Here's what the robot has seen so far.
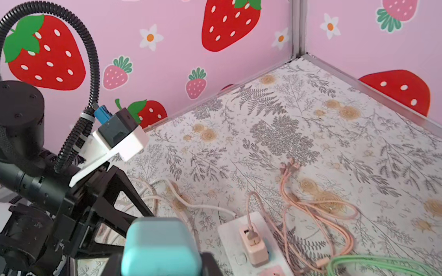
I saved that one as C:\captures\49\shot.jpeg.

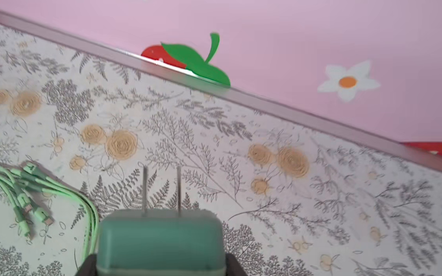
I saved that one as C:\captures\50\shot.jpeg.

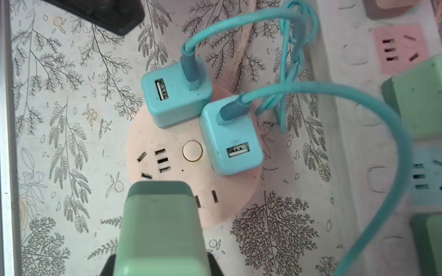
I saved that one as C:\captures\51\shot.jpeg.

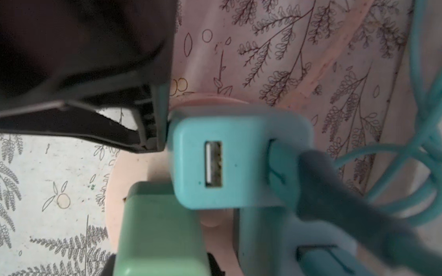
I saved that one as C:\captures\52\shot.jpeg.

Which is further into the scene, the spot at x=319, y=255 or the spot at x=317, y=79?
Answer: The spot at x=317, y=79, I'd say.
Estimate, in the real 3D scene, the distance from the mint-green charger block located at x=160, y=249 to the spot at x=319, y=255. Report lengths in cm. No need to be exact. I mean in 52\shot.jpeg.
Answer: I get 4 cm.
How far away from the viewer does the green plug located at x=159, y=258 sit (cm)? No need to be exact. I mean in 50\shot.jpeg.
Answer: It's 8 cm away.
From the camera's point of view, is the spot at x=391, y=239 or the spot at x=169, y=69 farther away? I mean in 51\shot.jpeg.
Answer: The spot at x=391, y=239, by depth.
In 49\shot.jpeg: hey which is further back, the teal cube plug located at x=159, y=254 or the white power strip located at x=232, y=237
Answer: My answer is the white power strip.
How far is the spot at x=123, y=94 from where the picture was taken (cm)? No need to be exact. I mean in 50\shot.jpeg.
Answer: Close to 35 cm.
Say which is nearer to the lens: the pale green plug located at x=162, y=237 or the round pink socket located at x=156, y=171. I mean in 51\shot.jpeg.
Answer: The nearer one is the pale green plug.
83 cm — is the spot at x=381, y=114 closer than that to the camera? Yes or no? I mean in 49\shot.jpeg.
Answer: Yes.
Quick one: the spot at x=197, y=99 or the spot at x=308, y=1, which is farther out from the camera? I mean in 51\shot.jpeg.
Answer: That would be the spot at x=308, y=1.
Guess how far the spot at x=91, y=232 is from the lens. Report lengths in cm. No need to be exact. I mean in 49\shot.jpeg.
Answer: Approximately 26 cm.
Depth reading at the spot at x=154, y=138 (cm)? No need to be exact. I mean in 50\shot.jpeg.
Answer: 33 cm or so.
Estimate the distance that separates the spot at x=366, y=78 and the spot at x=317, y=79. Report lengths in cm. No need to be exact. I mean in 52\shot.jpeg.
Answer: About 3 cm apart.
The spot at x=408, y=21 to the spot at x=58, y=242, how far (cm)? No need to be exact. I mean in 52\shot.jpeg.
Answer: The distance is about 23 cm.
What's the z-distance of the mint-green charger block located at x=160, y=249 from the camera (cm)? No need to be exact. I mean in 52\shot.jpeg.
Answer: It's 7 cm away.
